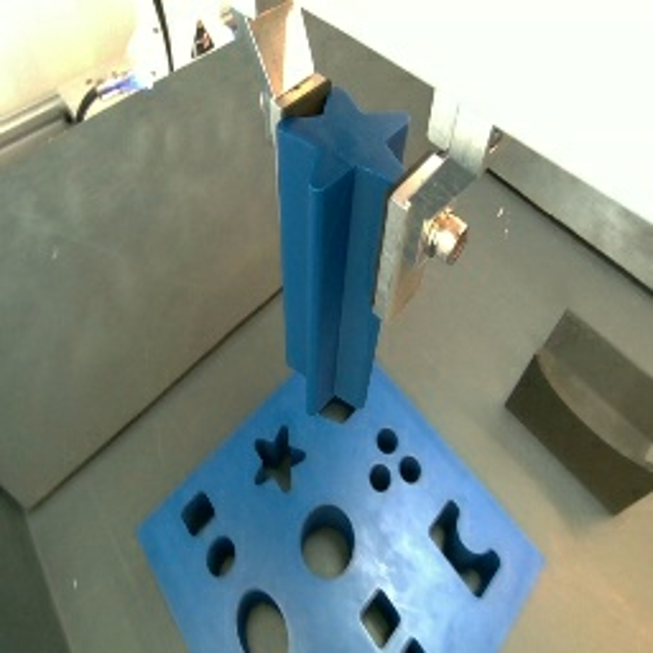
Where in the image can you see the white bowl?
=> Not in the image.
what depth is the spot at (174, 297) at
=> 42.3 cm.
Does the gap between the lens and the spot at (59, 417) exceed 15 cm?
=> Yes.
Please give distance of the spot at (65, 228) from the wide blue block located at (269, 524).
=> 26.7 cm.
